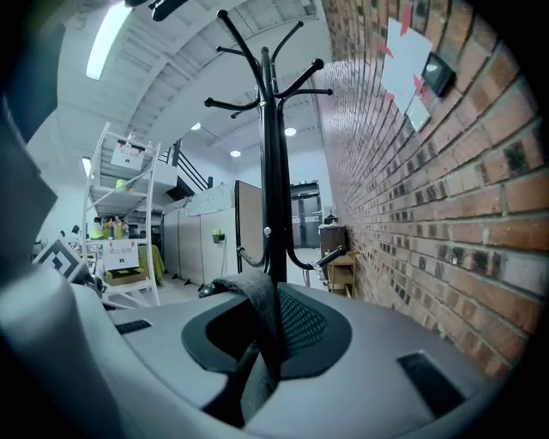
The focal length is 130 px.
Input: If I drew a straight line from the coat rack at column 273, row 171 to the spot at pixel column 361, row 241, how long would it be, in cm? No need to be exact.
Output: Around 132 centimetres.
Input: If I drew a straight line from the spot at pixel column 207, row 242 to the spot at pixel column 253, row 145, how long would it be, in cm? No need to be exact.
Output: Around 518 centimetres.
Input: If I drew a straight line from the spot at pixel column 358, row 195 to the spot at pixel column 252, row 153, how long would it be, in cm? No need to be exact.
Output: Around 539 centimetres.
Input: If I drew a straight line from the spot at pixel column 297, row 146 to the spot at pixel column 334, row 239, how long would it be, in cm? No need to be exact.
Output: Around 460 centimetres.
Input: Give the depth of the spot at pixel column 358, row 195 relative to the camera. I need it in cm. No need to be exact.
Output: Around 113 centimetres.
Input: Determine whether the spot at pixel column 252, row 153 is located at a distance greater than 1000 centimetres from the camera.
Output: No.
